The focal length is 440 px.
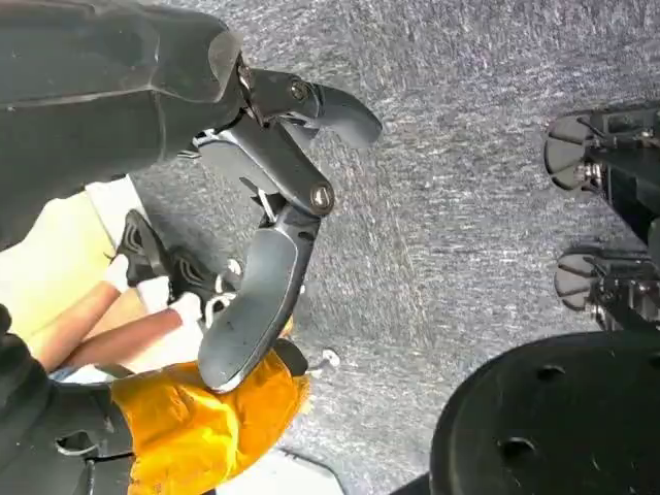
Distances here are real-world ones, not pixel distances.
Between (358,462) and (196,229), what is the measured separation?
833 millimetres

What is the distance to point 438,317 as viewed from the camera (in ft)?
2.782

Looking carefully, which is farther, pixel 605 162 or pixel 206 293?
pixel 206 293

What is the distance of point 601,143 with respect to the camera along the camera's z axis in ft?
1.741

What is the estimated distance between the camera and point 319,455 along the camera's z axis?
1.429 metres

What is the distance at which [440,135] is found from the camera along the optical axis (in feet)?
2.164

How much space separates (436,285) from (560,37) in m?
0.431

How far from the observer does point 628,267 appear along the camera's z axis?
1.952 ft

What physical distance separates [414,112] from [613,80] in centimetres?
24.7

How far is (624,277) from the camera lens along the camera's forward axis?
23.29 inches

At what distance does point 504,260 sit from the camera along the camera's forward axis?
70.9 centimetres

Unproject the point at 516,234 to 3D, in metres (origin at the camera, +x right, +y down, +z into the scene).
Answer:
(0.278, -0.019, 0.677)

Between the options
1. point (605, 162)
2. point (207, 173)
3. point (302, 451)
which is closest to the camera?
point (605, 162)

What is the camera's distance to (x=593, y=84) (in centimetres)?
52.6

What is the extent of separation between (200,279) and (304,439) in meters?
0.631

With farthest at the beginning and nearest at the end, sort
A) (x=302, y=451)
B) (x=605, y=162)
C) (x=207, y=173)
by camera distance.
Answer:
1. (x=302, y=451)
2. (x=207, y=173)
3. (x=605, y=162)

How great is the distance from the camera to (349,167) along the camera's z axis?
781 millimetres

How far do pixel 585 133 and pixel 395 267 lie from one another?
392 mm

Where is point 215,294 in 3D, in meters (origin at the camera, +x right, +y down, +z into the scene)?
(-0.326, 0.132, 1.232)

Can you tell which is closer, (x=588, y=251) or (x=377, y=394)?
(x=588, y=251)

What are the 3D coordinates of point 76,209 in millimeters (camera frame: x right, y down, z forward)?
(-623, -93, 1051)

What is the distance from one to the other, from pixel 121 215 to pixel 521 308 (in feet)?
3.278

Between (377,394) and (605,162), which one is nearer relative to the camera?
(605,162)
